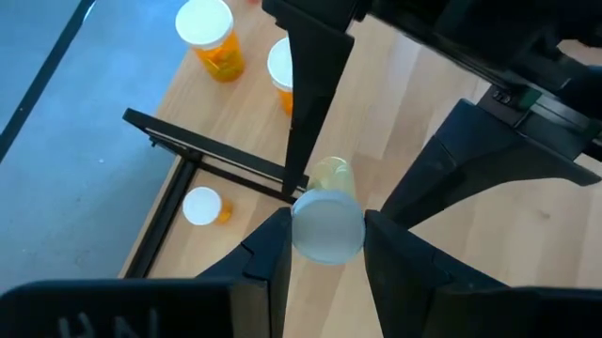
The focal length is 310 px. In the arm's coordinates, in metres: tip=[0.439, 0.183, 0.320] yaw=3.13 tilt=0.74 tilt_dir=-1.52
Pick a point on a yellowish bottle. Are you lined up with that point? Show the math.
Yellowish bottle: pixel (328, 218)
Going straight down, the gripper lands at: (331, 225)
Offset right in the picture ≈ -0.001 m
Offset up in the picture ≈ -0.001 m
Picture right, in the arm's axes = (cos(yaw), sin(yaw)) = (cos(3.13), sin(3.13)) = (-1.000, 0.012)
Picture up, in the arm's axes = (-sin(yaw), cos(yaw)) = (-0.012, -1.000)
Move = offset right × picture right + offset up × picture up = -0.001 × (-1.000, 0.012) + (-0.001) × (-0.012, -1.000) = (0.001, 0.001) m
Target = tip + move = (0.439, 0.183) + (0.001, 0.001) = (0.440, 0.184) m
Length of the move = √(0.001² + 0.001²) = 0.001 m
Lined up (within 0.02 m)? 0.001 < 0.02, so yes
